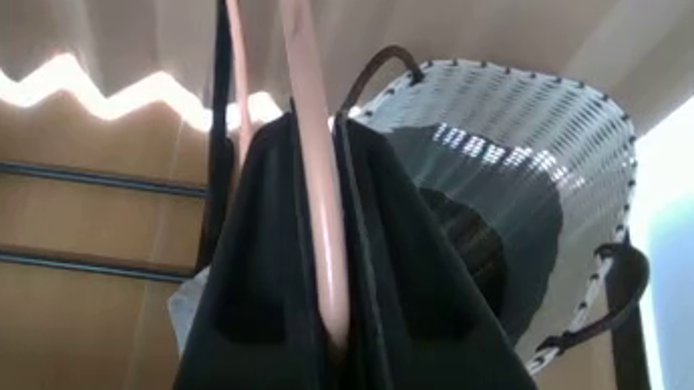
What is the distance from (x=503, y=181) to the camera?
0.966 m

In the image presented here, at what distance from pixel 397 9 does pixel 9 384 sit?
0.804m

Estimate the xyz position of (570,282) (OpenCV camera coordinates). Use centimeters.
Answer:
(24.1, 9.5, 75.4)

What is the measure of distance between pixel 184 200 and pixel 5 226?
28.6 centimetres

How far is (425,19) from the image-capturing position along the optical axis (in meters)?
1.025

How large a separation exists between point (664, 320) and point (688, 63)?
1.308ft

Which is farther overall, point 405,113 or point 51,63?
point 51,63

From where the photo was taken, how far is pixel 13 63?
3.417 ft

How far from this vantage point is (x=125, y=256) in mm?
1011

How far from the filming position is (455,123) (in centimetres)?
89.7

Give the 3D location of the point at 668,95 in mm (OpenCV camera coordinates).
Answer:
(474, -149, 1026)

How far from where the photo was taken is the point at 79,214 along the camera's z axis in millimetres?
1020

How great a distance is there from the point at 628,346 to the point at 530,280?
38.4 centimetres

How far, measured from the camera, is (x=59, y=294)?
97.2cm

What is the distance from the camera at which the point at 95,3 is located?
931mm

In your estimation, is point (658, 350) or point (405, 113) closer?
point (405, 113)

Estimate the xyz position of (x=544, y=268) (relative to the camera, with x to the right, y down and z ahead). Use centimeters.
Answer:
(24.7, 9.2, 87.2)

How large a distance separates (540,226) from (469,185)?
120 mm

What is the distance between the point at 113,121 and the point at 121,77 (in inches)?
3.07

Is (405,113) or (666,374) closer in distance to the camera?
(405,113)

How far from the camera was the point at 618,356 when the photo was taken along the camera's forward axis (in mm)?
1185
